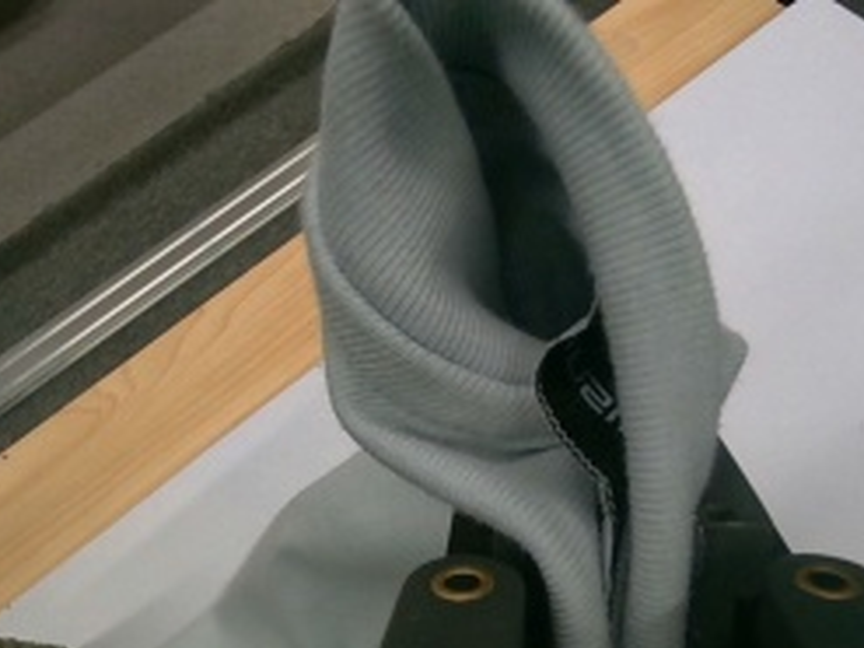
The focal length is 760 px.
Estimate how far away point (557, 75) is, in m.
0.068
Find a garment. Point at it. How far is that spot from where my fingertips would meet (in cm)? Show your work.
Where the fingertips would meet: pixel (582, 471), depth ≈ 11.4 cm
Garment: pixel (505, 236), depth ≈ 9.5 cm
Ahead = object depth − fingertip depth = 9.5 − 11.4 = -1.9 cm
Right of the fingertips ≈ -1.1 cm
Down from the fingertips ≈ -3.0 cm
Total distance = √(ahead² + right² + down²) = √((-1.9)² + (-1.1)² + (-3.0)²) = 3.7 cm
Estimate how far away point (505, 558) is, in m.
0.084
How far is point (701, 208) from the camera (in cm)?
43.4
